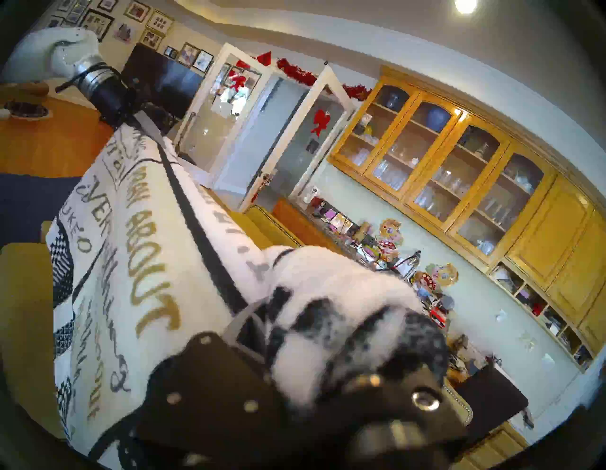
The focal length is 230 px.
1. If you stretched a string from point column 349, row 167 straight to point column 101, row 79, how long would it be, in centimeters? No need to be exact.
Around 207 centimeters, point to point.
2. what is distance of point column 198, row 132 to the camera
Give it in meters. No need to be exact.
The camera is 3.38 meters from point column 198, row 132.
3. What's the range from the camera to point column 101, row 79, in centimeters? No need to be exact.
It's 33 centimeters away.
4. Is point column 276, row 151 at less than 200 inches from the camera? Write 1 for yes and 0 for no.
1
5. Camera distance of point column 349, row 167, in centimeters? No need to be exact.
Close to 219 centimeters.
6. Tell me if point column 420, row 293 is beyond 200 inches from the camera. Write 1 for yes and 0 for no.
0
